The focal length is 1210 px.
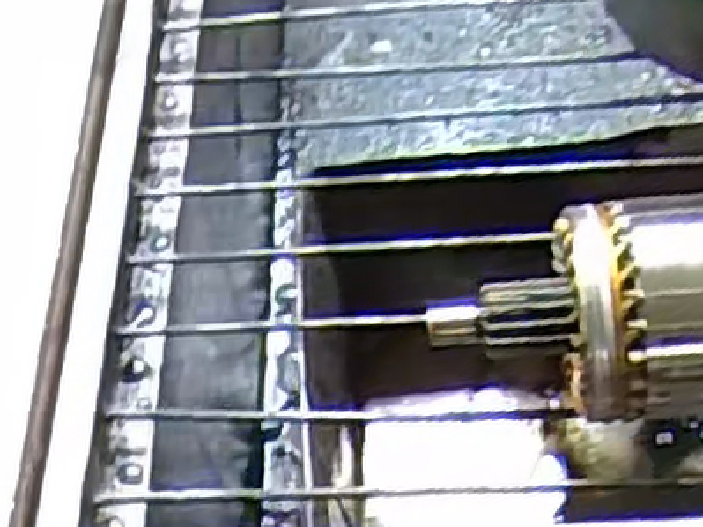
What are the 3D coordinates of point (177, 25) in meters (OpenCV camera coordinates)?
(-0.062, -0.085, 0.434)

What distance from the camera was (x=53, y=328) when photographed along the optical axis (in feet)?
1.178

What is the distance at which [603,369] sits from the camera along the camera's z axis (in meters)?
0.304

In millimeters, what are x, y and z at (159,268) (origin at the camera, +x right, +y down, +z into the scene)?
(-60, 1, 387)

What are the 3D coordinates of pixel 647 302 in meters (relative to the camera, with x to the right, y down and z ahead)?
(0.073, 0.010, 0.295)

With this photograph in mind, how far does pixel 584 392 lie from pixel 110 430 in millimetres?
138

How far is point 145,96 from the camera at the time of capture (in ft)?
1.382

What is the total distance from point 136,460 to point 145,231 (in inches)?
3.29

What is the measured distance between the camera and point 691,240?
12.07 inches

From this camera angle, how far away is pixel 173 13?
0.447 meters

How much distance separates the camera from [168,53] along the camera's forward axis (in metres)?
0.443

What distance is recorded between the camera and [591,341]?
1.004ft

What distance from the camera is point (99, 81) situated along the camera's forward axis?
40.3 centimetres

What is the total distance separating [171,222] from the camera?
0.406 metres
